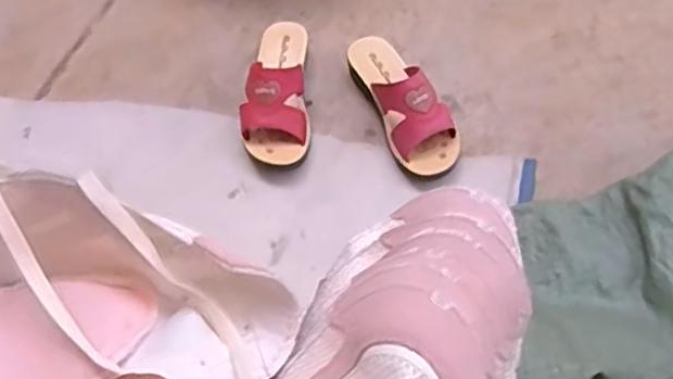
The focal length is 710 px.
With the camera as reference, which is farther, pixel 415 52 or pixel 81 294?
pixel 415 52

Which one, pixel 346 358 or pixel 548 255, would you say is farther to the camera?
pixel 548 255

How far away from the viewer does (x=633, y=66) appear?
0.955 metres

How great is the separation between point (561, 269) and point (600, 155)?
0.191 meters

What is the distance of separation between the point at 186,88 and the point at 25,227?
2.162 ft

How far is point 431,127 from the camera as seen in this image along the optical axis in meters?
0.874

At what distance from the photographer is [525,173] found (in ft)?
2.914

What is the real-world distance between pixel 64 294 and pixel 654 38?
87.3 cm

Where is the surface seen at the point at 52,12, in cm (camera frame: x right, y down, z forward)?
(-43.5, -27.1, 110.2)

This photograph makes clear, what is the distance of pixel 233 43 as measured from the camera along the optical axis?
1013mm

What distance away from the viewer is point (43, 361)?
14.00 inches

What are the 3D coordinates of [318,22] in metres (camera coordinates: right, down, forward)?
(-0.026, -0.241, 1.036)

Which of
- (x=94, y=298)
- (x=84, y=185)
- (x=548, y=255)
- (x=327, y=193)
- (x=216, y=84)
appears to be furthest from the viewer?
(x=216, y=84)

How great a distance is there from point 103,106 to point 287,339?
0.706 metres

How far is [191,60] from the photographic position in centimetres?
101.5

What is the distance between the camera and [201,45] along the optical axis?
102.2 cm

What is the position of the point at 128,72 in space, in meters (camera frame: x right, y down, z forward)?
(-0.296, -0.167, 1.021)

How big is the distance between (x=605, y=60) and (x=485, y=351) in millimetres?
728

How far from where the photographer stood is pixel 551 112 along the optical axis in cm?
93.2

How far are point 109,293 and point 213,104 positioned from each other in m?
0.636

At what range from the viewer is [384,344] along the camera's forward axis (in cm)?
32.0

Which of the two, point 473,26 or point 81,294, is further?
point 473,26

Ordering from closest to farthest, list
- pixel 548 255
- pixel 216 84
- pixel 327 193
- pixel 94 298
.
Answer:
pixel 94 298 < pixel 548 255 < pixel 327 193 < pixel 216 84
